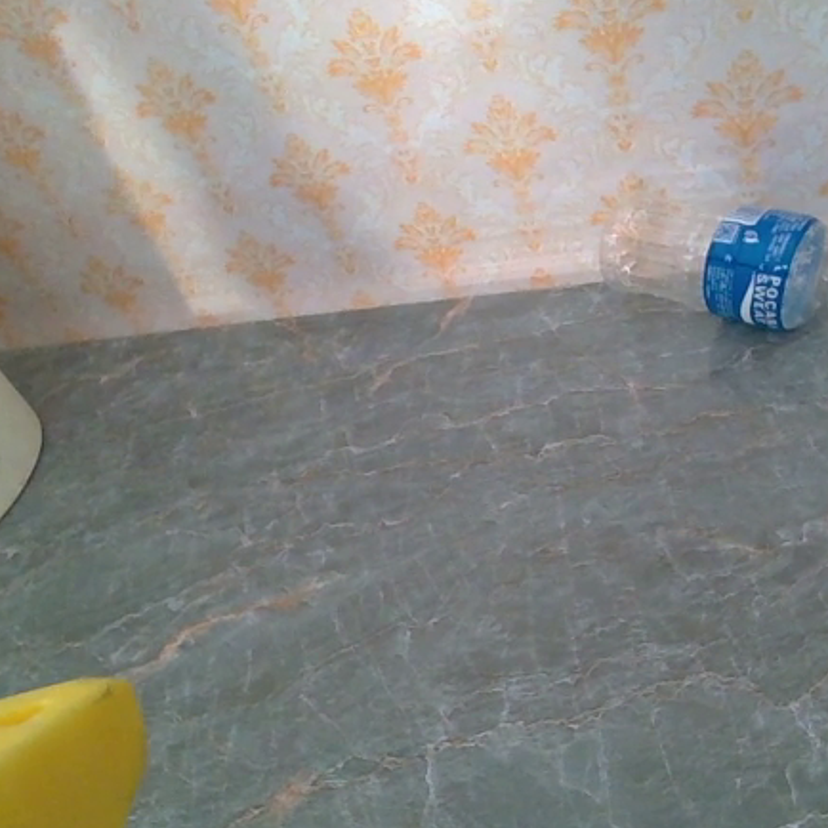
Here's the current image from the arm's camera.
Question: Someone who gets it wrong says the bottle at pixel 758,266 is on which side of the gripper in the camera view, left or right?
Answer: Left

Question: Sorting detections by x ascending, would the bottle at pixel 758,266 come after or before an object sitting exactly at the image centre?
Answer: After

